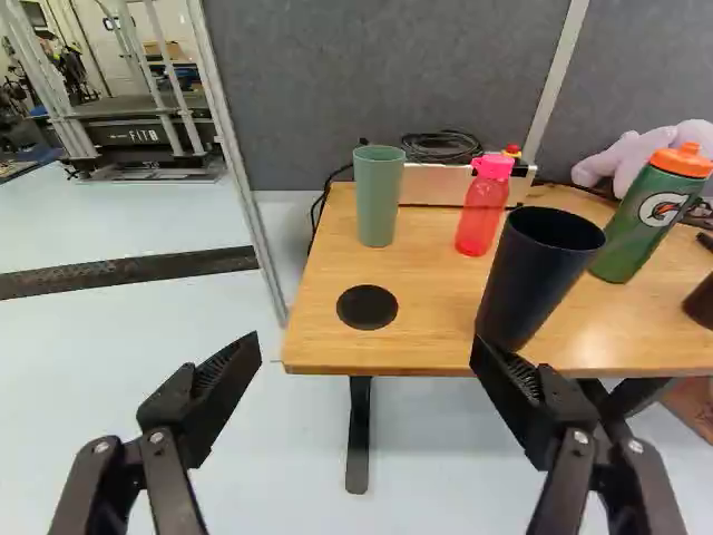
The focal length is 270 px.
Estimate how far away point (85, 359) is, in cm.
110.6
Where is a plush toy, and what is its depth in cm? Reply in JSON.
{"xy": [622, 161], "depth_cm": 63.4}
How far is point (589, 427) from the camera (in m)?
0.105
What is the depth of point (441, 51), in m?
0.614
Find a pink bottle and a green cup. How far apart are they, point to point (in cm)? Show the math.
Pink bottle: pixel (486, 197), depth ~ 42.9 cm
Green cup: pixel (377, 162), depth ~ 40.5 cm
Gap in the image plane ~ 18.4 cm
Depth gap = 42.9 - 40.5 = 2.4 cm
Total distance = sqrt(gap in the image plane**2 + depth gap**2) = sqrt(18.4**2 + 2.4**2) = 18.6 cm
